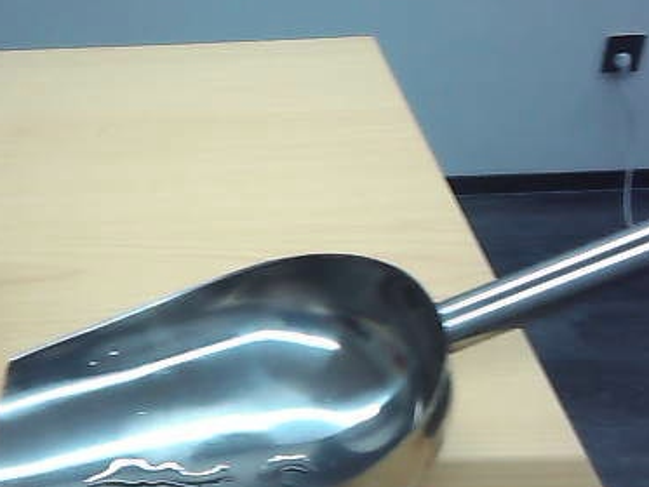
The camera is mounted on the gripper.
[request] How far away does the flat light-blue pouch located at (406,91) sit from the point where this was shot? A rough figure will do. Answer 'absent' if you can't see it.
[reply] absent
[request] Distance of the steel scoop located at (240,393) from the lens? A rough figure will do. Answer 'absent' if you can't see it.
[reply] 0.29 meters.
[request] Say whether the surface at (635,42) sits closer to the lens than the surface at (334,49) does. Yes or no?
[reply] No.
